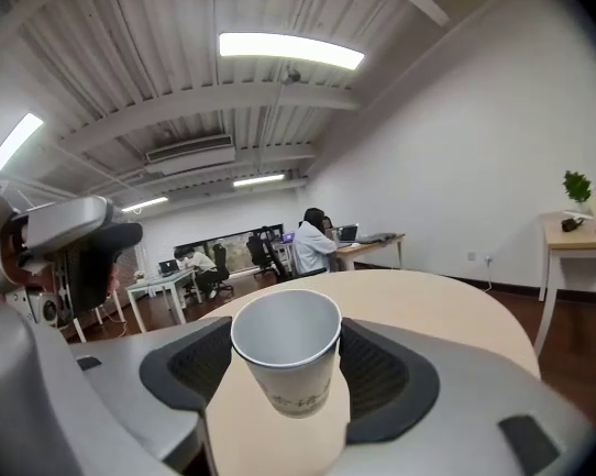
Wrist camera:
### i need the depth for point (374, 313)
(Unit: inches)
Close to 17.8 inches.

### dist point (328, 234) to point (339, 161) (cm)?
I get 173.4 centimetres.

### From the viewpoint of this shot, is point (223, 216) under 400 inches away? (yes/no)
yes

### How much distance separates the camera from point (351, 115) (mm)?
Roughly 2321 millimetres from the viewpoint.

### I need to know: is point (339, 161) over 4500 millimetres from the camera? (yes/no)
no

